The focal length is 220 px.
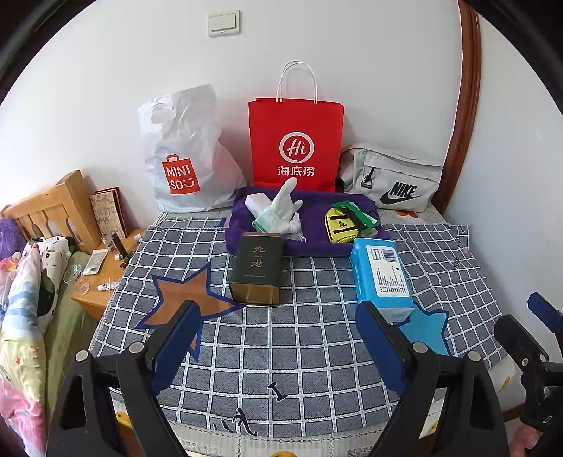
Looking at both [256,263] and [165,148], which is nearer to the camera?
[256,263]

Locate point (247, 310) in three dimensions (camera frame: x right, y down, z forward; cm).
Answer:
(-5.1, 11.2, 35.0)

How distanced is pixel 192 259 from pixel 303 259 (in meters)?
0.232

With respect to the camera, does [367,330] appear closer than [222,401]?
Yes

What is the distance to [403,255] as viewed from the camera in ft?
1.465

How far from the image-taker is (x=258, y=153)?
0.509m

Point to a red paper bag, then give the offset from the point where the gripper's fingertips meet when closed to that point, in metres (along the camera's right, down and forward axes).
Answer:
(295,144), offset (0.043, -0.278, 0.358)

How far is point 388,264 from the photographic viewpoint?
0.352 m

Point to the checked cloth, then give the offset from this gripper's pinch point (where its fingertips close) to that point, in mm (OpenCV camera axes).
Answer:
(299, 338), offset (33, 113, 187)

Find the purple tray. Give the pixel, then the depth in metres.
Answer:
(316, 246), 0.420 metres

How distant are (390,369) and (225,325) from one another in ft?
0.987

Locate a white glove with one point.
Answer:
(281, 211)

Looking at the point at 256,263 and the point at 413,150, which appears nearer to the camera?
the point at 256,263

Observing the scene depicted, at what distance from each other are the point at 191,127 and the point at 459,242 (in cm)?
76.9

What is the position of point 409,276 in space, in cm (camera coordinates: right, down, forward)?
(28.2, 6.9, 39.9)

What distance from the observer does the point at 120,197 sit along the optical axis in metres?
0.687

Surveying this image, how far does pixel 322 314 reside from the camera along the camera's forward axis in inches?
13.71

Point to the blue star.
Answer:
[427,329]

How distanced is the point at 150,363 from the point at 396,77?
0.776 meters

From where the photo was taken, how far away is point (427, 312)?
1.086 feet

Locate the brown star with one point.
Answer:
(182, 299)

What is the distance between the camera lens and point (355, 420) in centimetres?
21.1

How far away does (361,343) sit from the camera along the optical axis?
0.302m
